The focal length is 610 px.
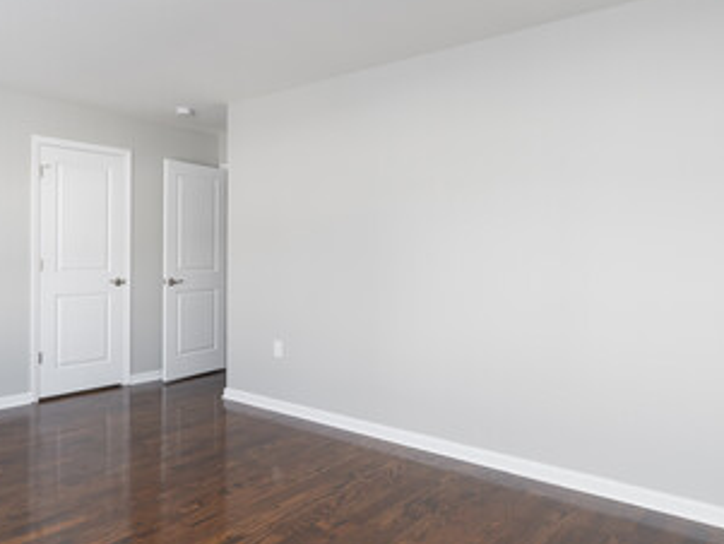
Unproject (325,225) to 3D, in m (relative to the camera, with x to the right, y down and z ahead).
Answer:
(-0.28, -0.33, 4.15)

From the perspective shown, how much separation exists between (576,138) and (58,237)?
3.67 m

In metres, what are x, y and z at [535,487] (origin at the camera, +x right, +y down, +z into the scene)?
(0.82, 1.05, 3.21)

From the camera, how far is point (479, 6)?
2.98 meters

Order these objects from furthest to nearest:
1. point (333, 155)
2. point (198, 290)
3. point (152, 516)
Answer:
point (198, 290) → point (333, 155) → point (152, 516)

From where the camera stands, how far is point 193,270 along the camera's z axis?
540cm

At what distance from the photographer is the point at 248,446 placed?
361 centimetres

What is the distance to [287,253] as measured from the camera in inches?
171

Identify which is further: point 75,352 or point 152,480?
point 75,352

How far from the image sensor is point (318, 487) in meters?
3.05

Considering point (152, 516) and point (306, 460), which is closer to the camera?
point (152, 516)

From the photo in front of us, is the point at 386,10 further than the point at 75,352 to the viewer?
No

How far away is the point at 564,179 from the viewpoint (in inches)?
127

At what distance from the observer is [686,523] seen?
288cm

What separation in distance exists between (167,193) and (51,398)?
1.92 m

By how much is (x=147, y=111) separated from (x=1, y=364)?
2260mm

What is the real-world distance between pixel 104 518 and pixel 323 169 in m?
2.52

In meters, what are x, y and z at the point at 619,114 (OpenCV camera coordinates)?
(1.18, -0.75, 3.07)

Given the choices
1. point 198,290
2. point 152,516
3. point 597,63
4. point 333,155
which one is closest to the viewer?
point 152,516

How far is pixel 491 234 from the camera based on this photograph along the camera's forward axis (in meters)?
3.46

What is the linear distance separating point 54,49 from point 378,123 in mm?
1990

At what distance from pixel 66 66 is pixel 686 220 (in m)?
3.52

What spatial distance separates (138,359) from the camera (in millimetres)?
5082
